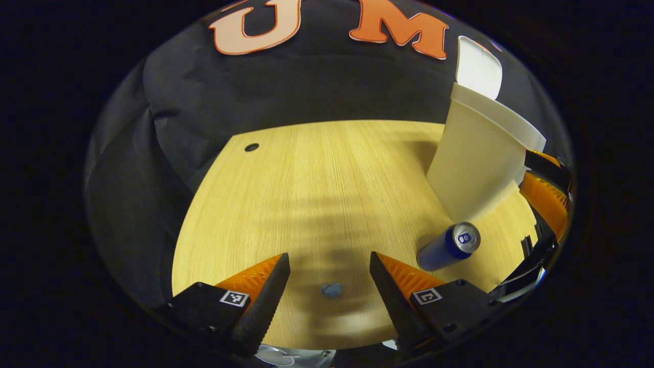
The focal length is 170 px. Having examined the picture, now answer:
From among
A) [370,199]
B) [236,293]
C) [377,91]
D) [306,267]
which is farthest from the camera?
[377,91]

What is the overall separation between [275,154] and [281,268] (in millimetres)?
370

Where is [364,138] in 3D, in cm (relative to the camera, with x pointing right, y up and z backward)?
(11.1, 16.3, -45.3)

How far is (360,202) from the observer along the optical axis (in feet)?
0.978

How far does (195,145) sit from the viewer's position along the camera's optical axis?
52.1cm

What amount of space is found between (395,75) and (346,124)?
0.887ft

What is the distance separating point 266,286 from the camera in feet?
0.281

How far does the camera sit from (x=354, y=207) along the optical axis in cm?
29.1

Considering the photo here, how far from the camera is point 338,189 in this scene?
1.065 feet

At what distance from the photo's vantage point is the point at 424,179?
330mm

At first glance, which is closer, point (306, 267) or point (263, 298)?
point (263, 298)

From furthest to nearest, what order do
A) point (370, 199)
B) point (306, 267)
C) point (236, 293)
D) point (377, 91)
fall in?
point (377, 91)
point (370, 199)
point (306, 267)
point (236, 293)

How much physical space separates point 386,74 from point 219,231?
0.657 m

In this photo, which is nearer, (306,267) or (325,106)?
(306,267)

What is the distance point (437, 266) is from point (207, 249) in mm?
392

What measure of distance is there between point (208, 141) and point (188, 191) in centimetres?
28.6

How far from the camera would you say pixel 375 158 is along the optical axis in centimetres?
38.6

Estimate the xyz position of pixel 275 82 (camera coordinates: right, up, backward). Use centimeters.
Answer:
(-15.8, 36.7, -38.4)

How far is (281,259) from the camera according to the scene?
132mm

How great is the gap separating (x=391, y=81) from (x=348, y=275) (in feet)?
1.970

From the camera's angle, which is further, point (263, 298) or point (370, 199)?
point (370, 199)

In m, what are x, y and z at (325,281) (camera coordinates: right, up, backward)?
(-0.001, -0.155, -0.200)

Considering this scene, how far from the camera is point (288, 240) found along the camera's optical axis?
9.85 inches
